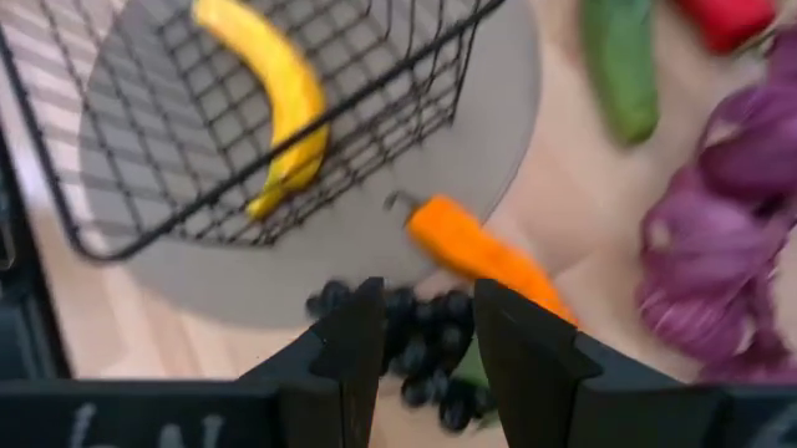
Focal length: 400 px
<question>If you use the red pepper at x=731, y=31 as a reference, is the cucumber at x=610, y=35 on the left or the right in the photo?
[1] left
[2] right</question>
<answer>[1]</answer>
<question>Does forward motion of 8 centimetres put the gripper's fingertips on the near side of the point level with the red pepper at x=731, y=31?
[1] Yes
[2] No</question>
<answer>[1]</answer>
